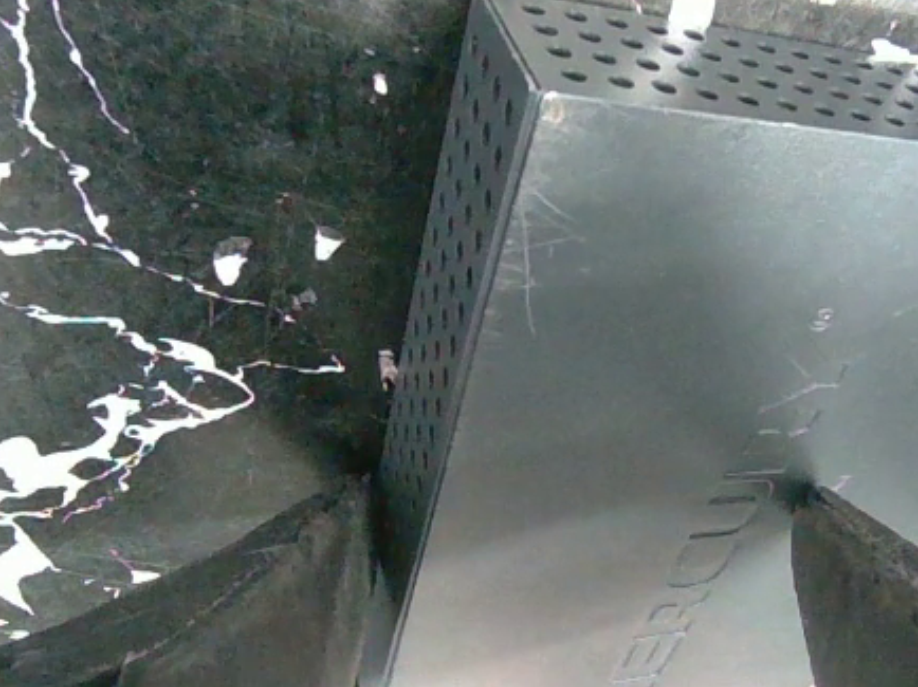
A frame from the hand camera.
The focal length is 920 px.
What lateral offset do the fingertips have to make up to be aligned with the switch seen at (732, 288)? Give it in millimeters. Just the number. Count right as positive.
+18
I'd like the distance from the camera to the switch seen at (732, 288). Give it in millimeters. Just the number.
108
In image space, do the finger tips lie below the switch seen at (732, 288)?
yes
